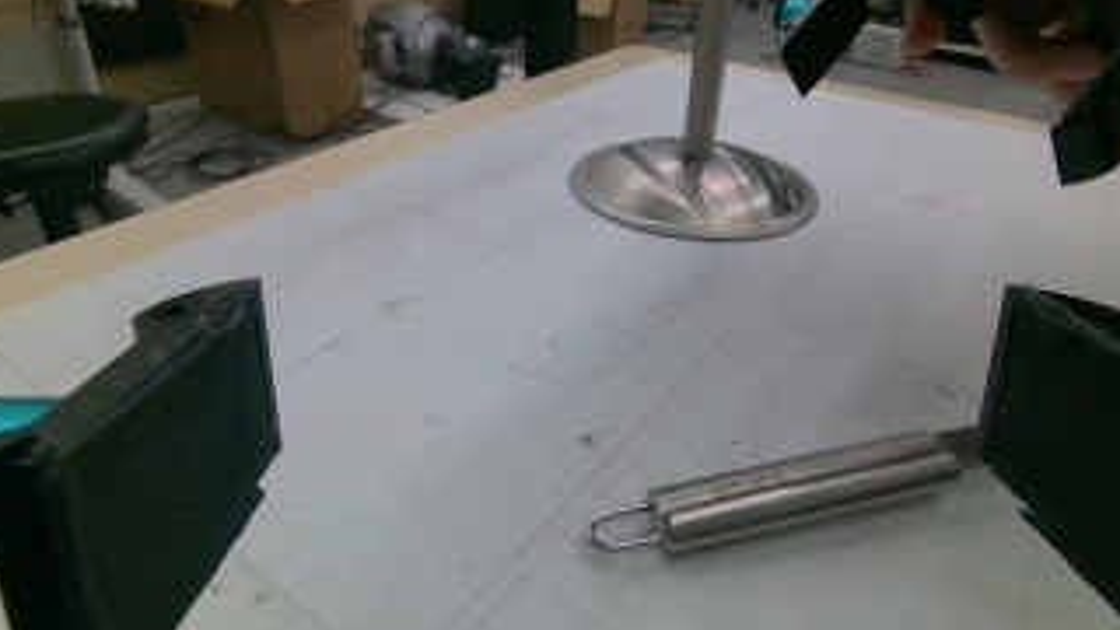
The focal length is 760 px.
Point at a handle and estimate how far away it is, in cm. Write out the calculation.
Position in the image: (789, 491)
Opposite edges: (778, 462), (792, 523)
Apparent span = √((792 - 778)² + (523 - 462)²) = 63 px
Real span ≈ 1.8 cm
Depth = focal length · real span / apparent span = 760 · 1.8 / 63 = 21.7 cm
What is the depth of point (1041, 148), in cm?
55.6
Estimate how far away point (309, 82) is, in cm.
226.8
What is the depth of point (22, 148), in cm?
102.5
